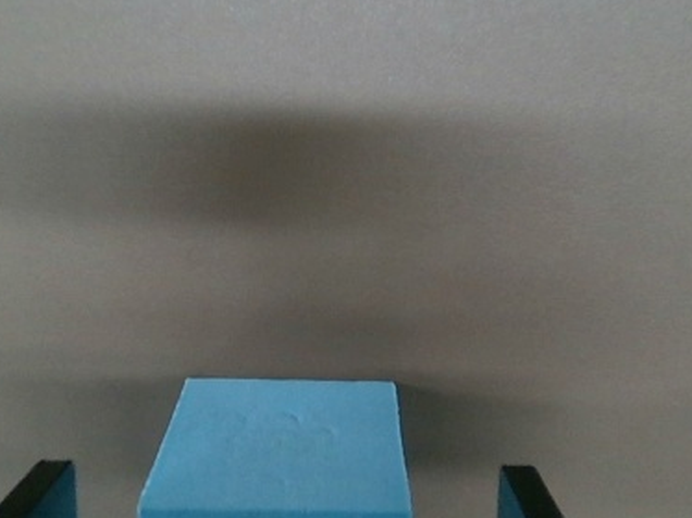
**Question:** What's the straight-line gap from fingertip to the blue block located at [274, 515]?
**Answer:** 1.8 cm in a straight line.

